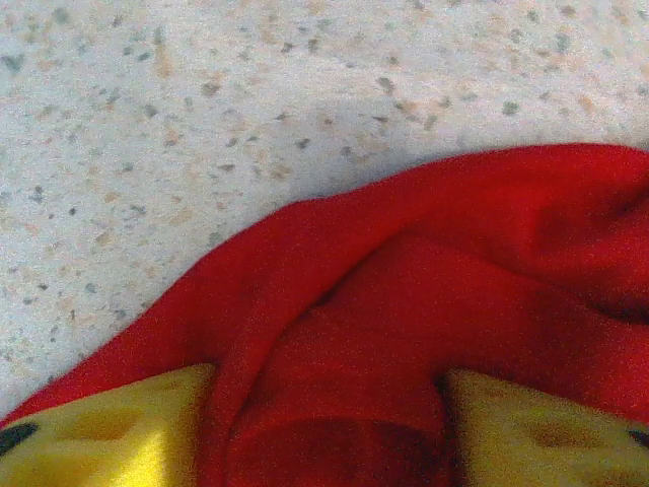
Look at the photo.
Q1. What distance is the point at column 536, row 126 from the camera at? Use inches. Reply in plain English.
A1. It's roughly 3.2 in from the lens.

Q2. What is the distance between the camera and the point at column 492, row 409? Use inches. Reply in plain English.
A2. Roughly 2.8 in from the viewpoint.

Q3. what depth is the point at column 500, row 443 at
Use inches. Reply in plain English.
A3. The point at column 500, row 443 sits about 2.5 in away.

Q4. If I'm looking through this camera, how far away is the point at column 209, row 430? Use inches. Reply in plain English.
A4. Depth: 3.1 in.

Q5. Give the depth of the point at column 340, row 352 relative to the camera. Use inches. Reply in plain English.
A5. Around 3.0 in.

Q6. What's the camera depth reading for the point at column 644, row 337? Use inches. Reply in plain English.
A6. The depth is 2.9 in.

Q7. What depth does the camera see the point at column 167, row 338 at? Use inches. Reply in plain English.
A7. Roughly 3.4 in from the viewpoint.

